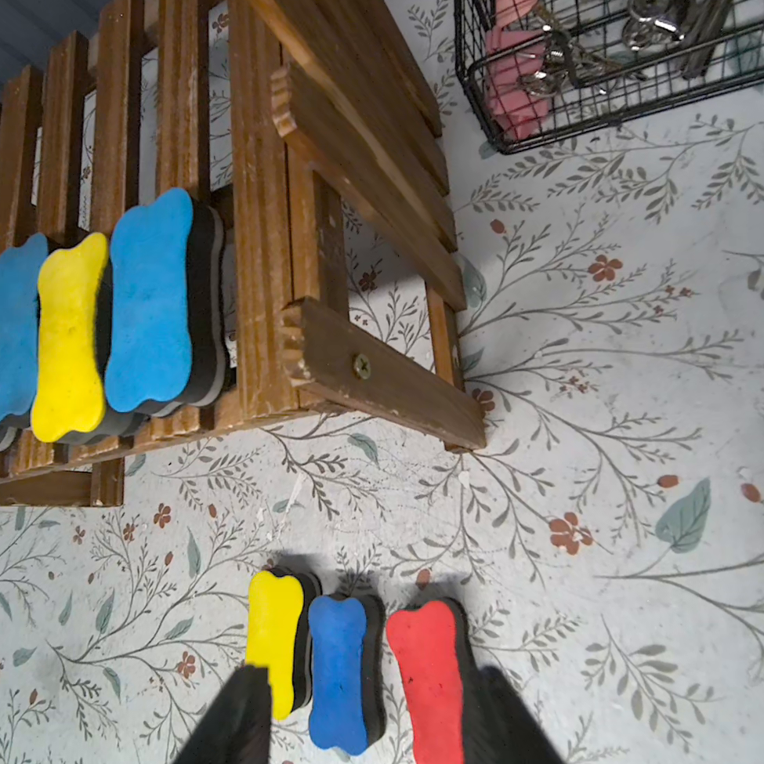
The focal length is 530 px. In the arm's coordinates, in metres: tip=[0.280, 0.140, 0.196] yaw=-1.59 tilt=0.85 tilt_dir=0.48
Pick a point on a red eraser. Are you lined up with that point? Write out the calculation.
Red eraser: pixel (428, 628)
Where the gripper would land if lowered vertically: (557, 600)
Error right in the picture ≈ -0.060 m
Error up in the picture ≈ -0.014 m
Picture right, in the arm's axes = (cos(yaw), sin(yaw)) = (cos(-1.59), sin(-1.59)) = (-0.019, -1.000)
Picture up, in the arm's axes = (-sin(yaw), cos(yaw)) = (1.000, -0.019)
Move = error right × picture right + error up × picture up = -0.060 × (-0.019, -1.000) + (-0.014) × (1.000, -0.019) = (-0.013, 0.060) m
Goal = tip + move = (0.280, 0.140) + (-0.013, 0.060) = (0.267, 0.200) m
Length of the move = √((-0.013)² + 0.060²) = 0.061 m
Lined up (within 0.02 m)? 0.061 ≥ 0.02, so no
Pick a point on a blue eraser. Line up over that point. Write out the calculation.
Blue eraser: pixel (344, 619)
Where the gripper would land if lowered vertically: (557, 600)
Error right in the picture ≈ -0.108 m
Error up in the picture ≈ -0.013 m
Picture right, in the arm's axes = (cos(yaw), sin(yaw)) = (cos(-1.59), sin(-1.59)) = (-0.019, -1.000)
Picture up, in the arm's axes = (-sin(yaw), cos(yaw)) = (1.000, -0.019)
Move = error right × picture right + error up × picture up = -0.108 × (-0.019, -1.000) + (-0.013) × (1.000, -0.019) = (-0.011, 0.108) m
Goal = tip + move = (0.280, 0.140) + (-0.011, 0.108) = (0.269, 0.248) m
Length of the move = √((-0.011)² + 0.108²) = 0.109 m
Lined up to begin with (within 0.02 m)? 0.109 ≥ 0.02, so no
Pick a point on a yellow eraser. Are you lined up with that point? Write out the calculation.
Yellow eraser: pixel (67, 403)
Where the gripper would land if lowered vertically: (557, 600)
Error right in the picture ≈ -0.133 m
Error up in the picture ≈ 0.067 m
Picture right, in the arm's axes = (cos(yaw), sin(yaw)) = (cos(-1.59), sin(-1.59)) = (-0.019, -1.000)
Picture up, in the arm's axes = (-sin(yaw), cos(yaw)) = (1.000, -0.019)
Move = error right × picture right + error up × picture up = -0.133 × (-0.019, -1.000) + 0.067 × (1.000, -0.019) = (0.070, 0.132) m
Goal = tip + move = (0.280, 0.140) + (0.070, 0.132) = (0.350, 0.272) m
Length of the move = √(0.070² + 0.132²) = 0.149 m
Lined up (within 0.02 m)? 0.149 ≥ 0.02, so no
